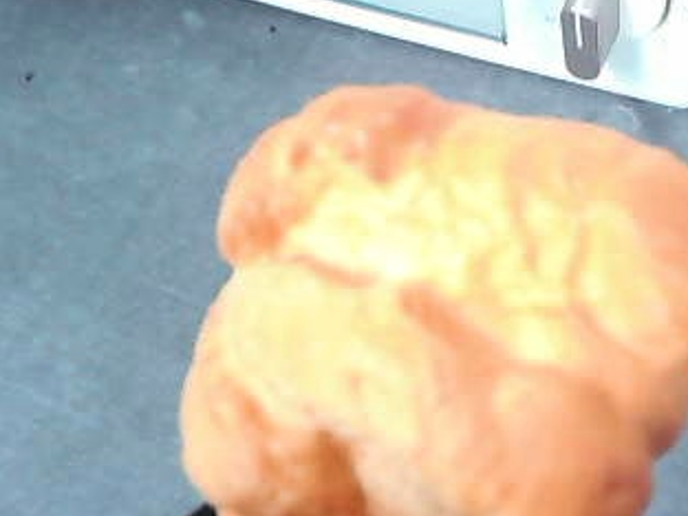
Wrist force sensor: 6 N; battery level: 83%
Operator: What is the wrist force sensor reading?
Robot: 6 N
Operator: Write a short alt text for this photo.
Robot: Close-up of bread above a grey surface
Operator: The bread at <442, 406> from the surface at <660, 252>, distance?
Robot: 1.0 inches
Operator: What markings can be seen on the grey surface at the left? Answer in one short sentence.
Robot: It has a small dark speck and some faint light marks.
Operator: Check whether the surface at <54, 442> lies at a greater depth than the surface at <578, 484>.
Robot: yes
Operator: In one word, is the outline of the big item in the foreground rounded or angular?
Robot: Rounded
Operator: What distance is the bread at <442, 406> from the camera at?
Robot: 3.2 inches
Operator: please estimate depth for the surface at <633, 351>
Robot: 3.4 inches
